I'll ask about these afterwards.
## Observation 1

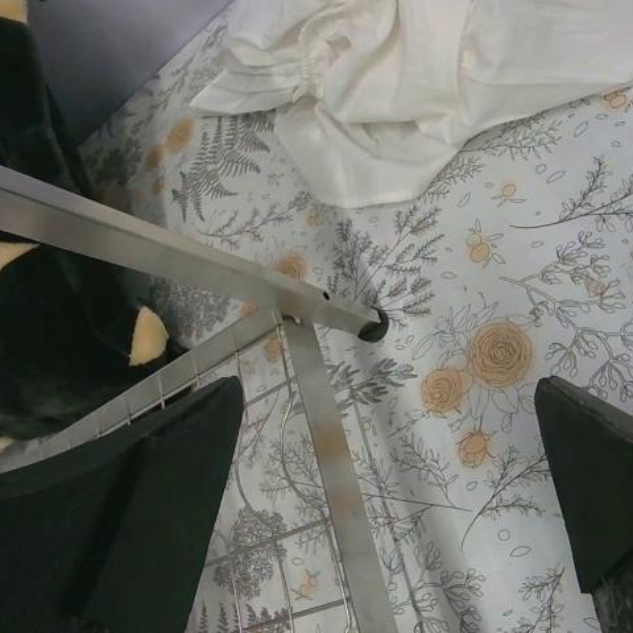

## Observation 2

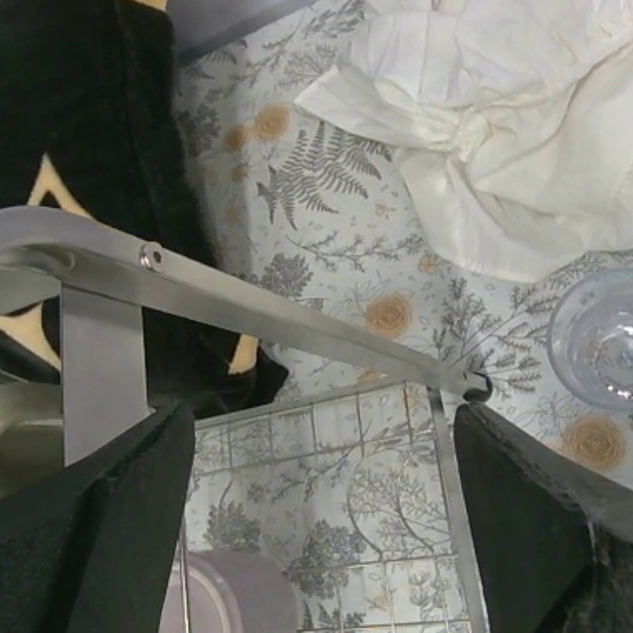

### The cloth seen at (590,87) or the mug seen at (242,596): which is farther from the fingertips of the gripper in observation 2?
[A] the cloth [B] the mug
[A]

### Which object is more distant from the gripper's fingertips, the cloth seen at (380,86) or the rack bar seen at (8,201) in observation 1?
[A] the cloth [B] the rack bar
[A]

